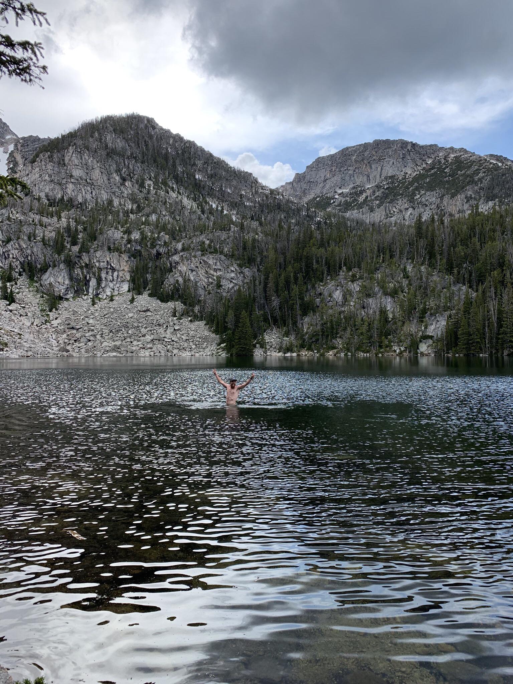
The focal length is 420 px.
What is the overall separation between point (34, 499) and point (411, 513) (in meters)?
12.9

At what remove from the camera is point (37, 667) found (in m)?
6.23

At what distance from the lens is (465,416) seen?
108 feet

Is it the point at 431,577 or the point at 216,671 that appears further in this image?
the point at 431,577

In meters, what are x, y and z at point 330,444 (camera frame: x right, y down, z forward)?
(4.23, 5.85, 23.89)

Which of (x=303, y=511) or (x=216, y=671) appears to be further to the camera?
(x=303, y=511)

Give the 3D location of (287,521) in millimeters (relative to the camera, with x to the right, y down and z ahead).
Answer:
(948, 5506, 12820)

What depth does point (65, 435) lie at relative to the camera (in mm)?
25953

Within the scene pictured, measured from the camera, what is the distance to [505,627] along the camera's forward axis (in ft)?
24.4

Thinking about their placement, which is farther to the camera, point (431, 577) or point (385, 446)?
point (385, 446)

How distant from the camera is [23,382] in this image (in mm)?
61219

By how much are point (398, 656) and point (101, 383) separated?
5933 centimetres

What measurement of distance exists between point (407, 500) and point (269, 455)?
8.49 m

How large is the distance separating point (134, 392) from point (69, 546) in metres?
39.7

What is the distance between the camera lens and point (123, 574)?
934 centimetres

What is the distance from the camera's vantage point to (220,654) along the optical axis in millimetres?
6695

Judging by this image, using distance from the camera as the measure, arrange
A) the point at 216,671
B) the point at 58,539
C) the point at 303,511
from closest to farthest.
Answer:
the point at 216,671, the point at 58,539, the point at 303,511

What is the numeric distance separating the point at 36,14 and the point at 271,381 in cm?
5453

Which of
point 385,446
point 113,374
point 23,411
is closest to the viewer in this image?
point 385,446

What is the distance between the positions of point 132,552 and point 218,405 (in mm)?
28817

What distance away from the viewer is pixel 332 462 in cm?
1998

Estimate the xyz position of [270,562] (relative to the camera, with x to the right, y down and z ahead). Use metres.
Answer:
(0.33, 5.32, 10.09)

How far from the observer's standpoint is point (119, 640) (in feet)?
22.9
